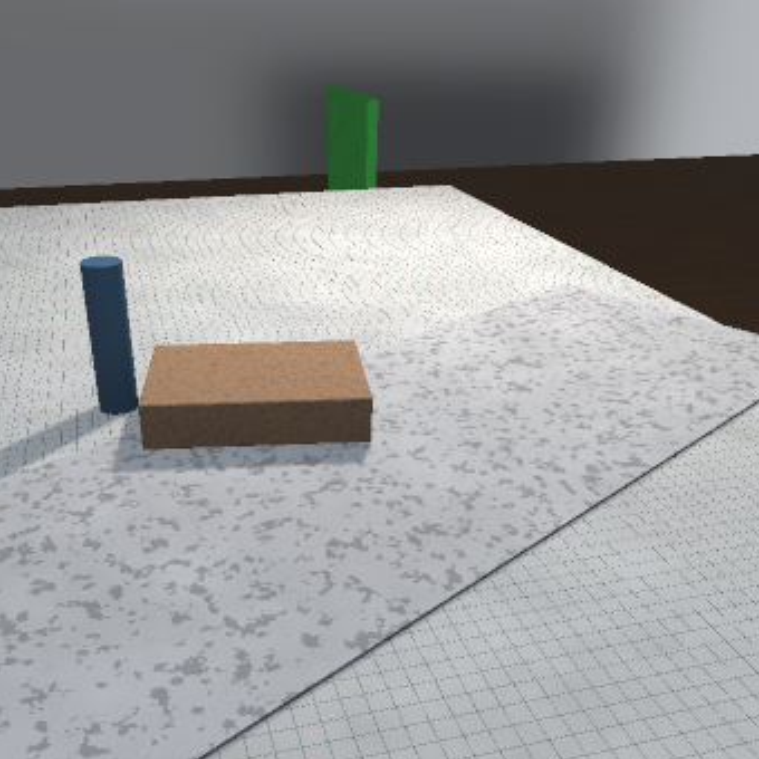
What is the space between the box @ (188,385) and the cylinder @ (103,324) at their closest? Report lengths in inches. 0.4 inches
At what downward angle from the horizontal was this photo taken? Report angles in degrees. 24 degrees
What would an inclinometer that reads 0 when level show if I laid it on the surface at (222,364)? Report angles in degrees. 0 degrees
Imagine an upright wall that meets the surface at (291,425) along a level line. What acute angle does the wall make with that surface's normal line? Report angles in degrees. 90 degrees
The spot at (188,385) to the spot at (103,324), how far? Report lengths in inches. 2.3 inches
